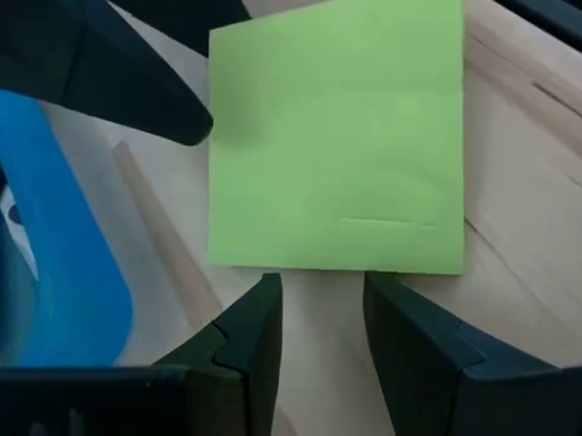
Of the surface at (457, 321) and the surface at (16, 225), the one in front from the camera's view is the surface at (457, 321).
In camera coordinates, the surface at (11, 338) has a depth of 6.5 inches.
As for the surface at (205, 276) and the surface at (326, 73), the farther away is the surface at (205, 276).
